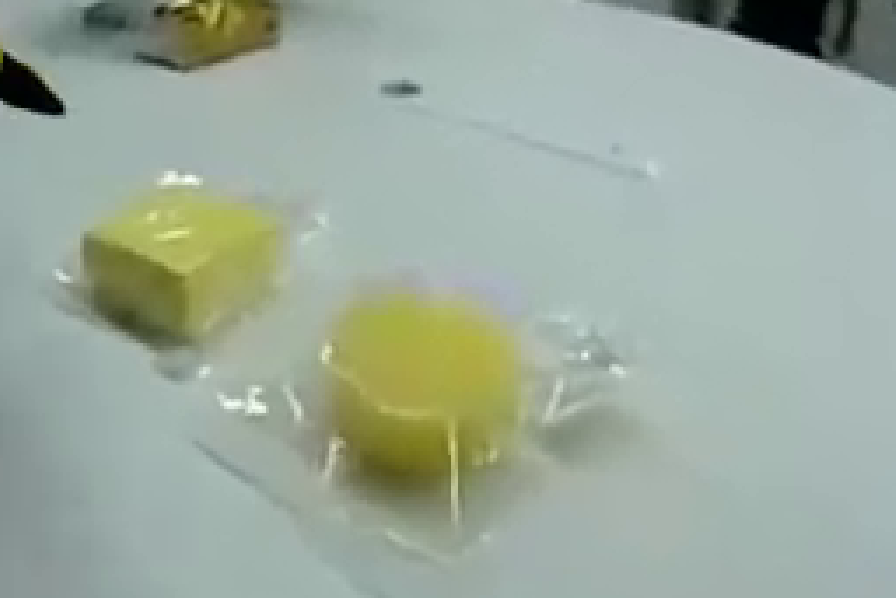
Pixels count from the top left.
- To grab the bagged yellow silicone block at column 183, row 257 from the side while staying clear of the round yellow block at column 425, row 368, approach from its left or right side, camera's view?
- Left.
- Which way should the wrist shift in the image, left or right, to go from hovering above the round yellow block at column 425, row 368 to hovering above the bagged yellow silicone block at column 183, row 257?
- Left.
